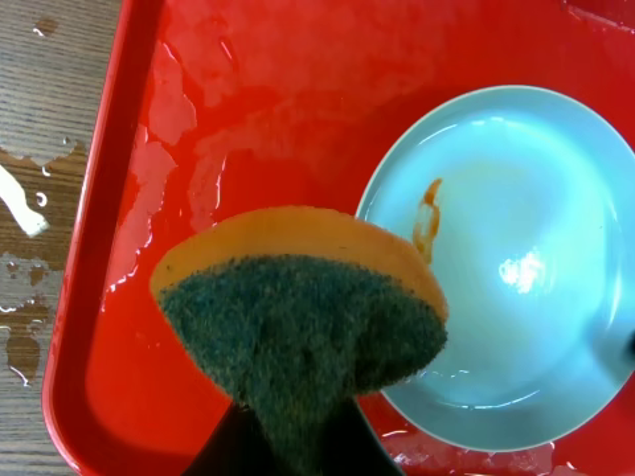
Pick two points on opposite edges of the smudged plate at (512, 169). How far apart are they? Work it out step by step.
Actual size: about 19.0 cm
Edge pixels: (490, 89), (543, 443)
Apparent size = sqrt((543 - 490)^2 + (443 - 89)^2) = 358 px
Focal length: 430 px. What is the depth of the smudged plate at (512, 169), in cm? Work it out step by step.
Depth = focal length * actual size / apparent size = 430 * 19.0 / 358 = 22.8 cm
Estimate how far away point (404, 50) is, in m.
0.221
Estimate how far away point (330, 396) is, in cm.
7.4
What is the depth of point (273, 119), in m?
0.208
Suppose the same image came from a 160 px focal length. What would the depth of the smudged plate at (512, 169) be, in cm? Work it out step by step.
Depth = focal length * actual size / apparent size = 160 * 19.0 / 358 = 8.5 cm
